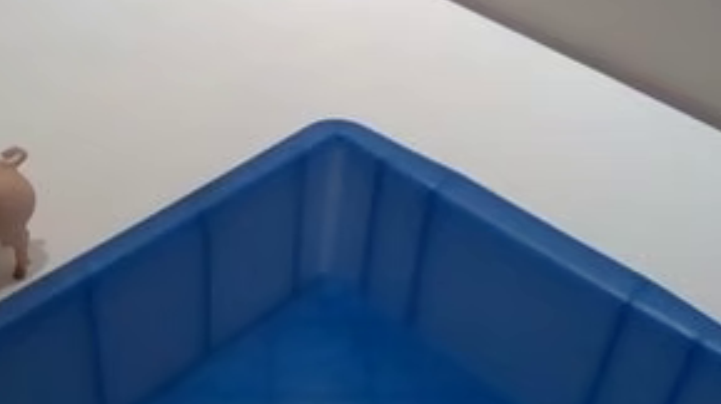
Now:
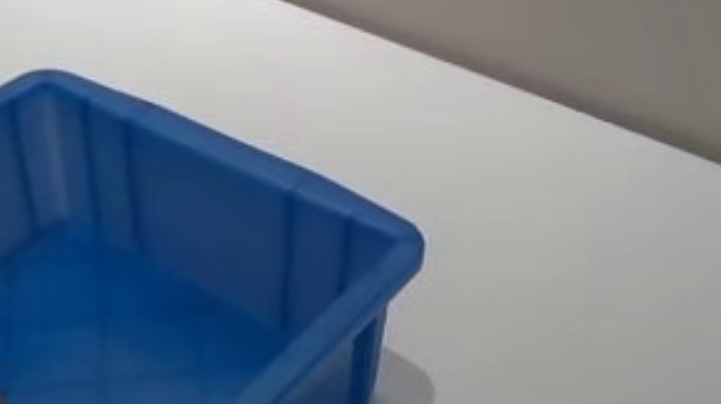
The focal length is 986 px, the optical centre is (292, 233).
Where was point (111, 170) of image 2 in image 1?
[396, 238]
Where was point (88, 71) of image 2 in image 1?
[335, 102]
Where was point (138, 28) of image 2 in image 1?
[385, 58]
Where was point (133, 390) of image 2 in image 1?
out of view
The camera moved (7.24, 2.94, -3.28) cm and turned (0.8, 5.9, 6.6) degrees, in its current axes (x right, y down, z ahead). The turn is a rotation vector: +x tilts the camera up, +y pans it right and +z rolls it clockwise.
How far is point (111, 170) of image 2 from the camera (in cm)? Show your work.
Match in image 1: (396, 238)
Lens distortion: small
Without the rotation = (396, 238) rotated by (-0.8, -5.9, -6.6) degrees = (295, 246)
Disparity in x = 295 − 111 = 184 px
Pixels from centre = 295 − 292 = 3 px
Depth = (focal length × move right − pixels from centre × move ahead) ÷ disparity = (986 × 7.24 − 3 × (-3.28)) ÷ 184 = (7138.64 − (-9.84)) ÷ 184 = 7148.48 ÷ 184 = 38.9 cm
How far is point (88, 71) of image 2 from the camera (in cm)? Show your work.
Match in image 1: (335, 102)
Lens distortion: small
Without the rotation = (335, 102) rotated by (-0.8, -5.9, -6.6) degrees = (219, 118)
Disparity in x = 219 − 88 = 131 px
Pixels from centre = 219 − 292 = -73 px
Depth = (focal length × move right − pixels from centre × move ahead) ÷ disparity = (986 × 7.24 − (-73) × (-3.28)) ÷ 131 = (7138.64 − 239.44) ÷ 131 = 6899.2 ÷ 131 = 52.7 cm
